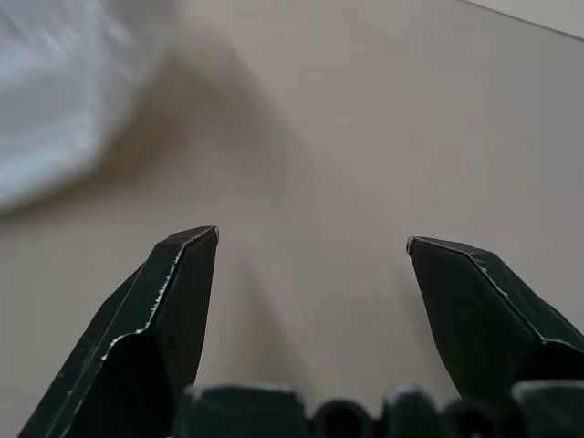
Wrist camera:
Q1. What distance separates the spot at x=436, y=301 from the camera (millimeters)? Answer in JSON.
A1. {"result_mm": 85}

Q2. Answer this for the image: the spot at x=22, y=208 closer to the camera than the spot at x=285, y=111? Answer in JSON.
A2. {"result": true}

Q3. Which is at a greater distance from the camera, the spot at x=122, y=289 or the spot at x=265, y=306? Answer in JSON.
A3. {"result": "spot at x=265, y=306"}

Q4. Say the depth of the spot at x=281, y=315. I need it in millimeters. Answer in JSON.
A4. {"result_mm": 129}

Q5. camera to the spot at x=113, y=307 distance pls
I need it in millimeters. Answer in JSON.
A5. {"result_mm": 60}

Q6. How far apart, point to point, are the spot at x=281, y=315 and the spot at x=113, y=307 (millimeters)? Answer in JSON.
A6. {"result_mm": 76}

